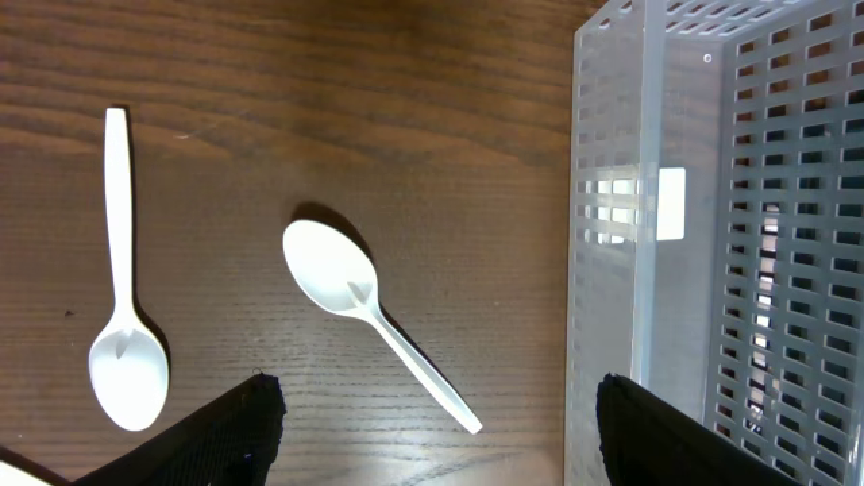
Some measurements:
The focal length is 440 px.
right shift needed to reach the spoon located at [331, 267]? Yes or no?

No.

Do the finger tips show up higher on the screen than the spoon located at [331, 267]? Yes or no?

No.

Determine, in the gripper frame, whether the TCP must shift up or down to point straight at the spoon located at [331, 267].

Down.

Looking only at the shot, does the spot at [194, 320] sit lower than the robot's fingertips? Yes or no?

No.

